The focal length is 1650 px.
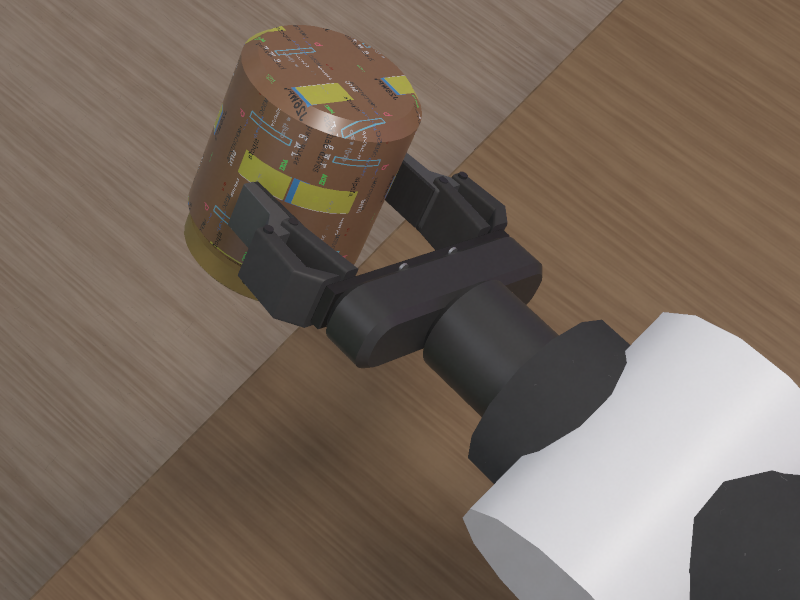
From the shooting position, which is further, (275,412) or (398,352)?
(275,412)

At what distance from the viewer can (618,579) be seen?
61.9 centimetres

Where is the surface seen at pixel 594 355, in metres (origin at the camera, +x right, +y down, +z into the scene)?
(0.080, 0.023, 0.677)

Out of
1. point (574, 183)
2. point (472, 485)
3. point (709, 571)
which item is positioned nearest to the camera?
point (709, 571)

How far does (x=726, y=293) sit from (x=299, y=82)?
0.36 meters

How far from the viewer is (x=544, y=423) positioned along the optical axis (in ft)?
2.18

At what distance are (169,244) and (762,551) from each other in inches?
51.60

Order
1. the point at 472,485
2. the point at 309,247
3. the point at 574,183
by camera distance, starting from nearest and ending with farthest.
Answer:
the point at 309,247 < the point at 472,485 < the point at 574,183

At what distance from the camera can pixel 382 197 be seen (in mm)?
764

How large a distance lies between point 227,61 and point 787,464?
1.40 m

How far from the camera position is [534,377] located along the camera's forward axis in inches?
26.41

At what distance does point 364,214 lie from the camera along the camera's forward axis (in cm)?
75.9

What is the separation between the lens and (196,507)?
944 mm

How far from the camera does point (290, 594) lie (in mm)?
918

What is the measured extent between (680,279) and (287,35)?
33.4cm

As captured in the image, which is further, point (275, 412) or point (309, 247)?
point (275, 412)

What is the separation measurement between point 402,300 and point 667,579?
0.16 m

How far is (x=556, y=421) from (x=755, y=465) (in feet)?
0.26

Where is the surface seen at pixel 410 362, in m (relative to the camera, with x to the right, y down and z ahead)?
(0.006, 0.037, 0.973)

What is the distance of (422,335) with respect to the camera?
716mm

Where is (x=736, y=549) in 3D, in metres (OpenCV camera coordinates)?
(0.126, 0.093, 0.618)

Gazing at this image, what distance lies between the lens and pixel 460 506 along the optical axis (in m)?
0.93
